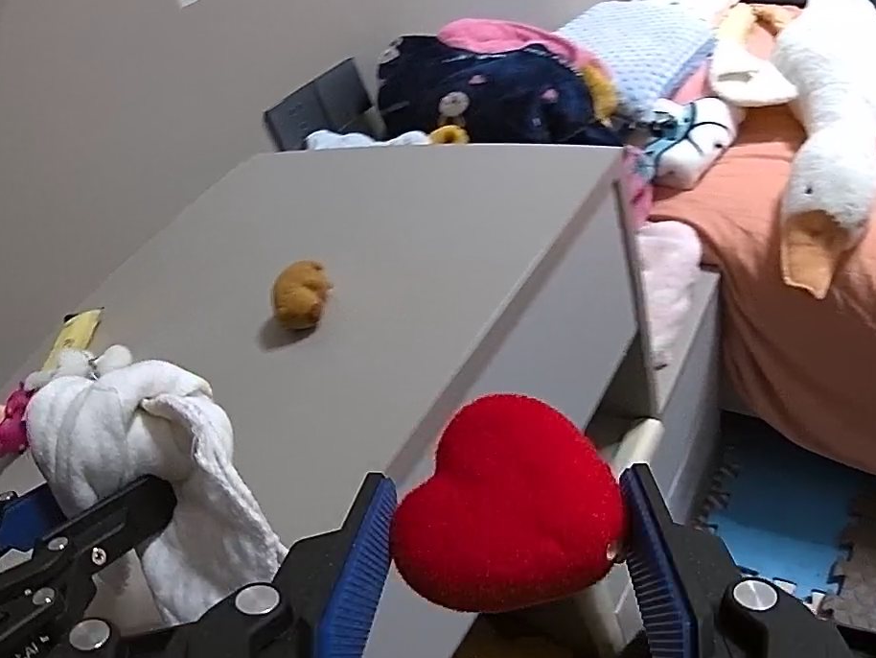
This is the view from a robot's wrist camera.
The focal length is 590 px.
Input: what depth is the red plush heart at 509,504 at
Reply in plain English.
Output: The red plush heart at 509,504 appears at a camera distance of 10.8 cm.
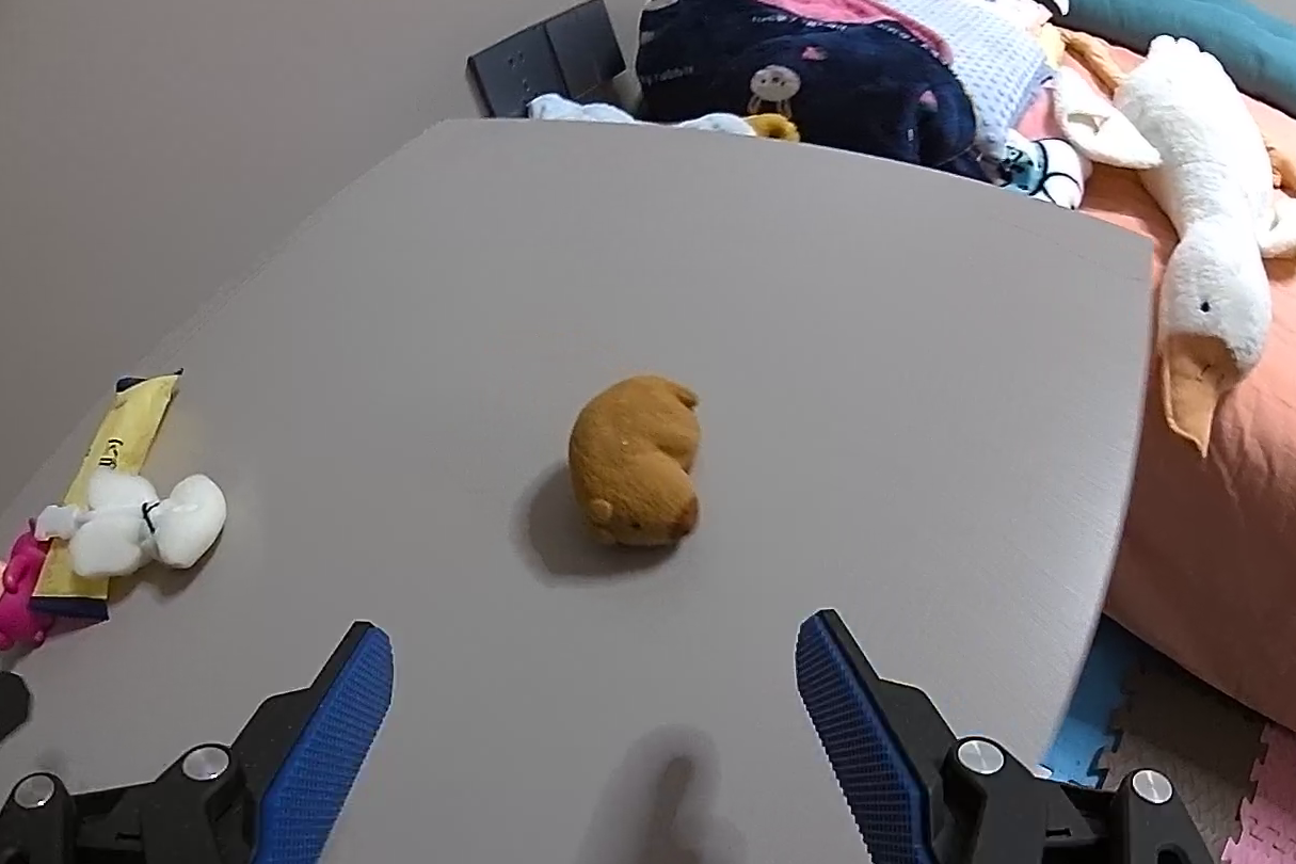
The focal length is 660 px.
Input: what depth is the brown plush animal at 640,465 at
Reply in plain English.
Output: The brown plush animal at 640,465 appears at a camera distance of 16.6 cm.
